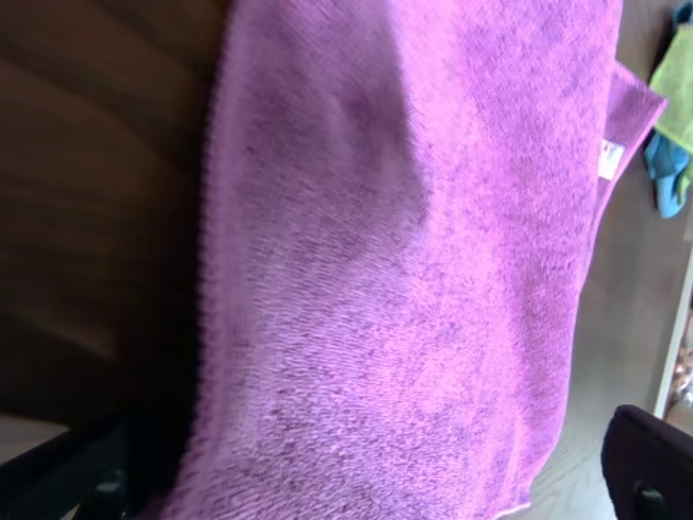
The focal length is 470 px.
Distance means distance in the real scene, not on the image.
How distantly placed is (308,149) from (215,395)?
61mm

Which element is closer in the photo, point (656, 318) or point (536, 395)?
point (536, 395)

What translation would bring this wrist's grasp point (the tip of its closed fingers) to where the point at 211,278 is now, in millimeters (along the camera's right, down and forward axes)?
(-33, -30, 7)

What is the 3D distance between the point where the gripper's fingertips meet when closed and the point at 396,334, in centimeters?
6.5

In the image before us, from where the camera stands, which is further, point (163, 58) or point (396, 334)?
point (396, 334)

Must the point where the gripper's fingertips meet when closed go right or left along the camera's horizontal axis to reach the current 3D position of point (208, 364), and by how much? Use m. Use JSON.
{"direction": "left", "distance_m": 0.035}

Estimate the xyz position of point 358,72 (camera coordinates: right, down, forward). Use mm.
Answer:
(3, -49, 123)

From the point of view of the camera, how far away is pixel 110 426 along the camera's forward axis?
0.276ft

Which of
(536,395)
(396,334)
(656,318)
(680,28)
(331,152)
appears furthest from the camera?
(656,318)

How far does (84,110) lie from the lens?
8.2 cm

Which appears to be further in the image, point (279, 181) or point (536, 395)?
point (536, 395)

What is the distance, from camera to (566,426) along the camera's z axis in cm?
39.9

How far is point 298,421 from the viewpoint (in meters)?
0.128

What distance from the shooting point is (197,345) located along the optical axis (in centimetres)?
10.8

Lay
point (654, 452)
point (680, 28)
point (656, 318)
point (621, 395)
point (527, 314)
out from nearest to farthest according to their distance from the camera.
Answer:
point (654, 452), point (527, 314), point (680, 28), point (621, 395), point (656, 318)

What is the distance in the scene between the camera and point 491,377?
222 millimetres

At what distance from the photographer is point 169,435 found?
0.107 metres

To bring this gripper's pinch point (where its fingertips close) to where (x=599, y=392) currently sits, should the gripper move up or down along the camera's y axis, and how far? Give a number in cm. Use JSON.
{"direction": "down", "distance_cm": 11.0}

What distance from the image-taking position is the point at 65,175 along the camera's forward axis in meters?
0.082

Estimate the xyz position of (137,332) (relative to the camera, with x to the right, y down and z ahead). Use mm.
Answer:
(-42, 15, 97)

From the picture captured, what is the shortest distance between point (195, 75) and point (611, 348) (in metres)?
0.527

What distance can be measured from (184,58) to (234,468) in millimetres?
90

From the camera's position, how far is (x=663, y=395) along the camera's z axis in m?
1.037

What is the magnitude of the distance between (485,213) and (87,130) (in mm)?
146

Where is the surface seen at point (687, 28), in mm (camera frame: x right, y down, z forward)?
(291, -198, 378)

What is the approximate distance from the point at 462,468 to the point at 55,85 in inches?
8.28
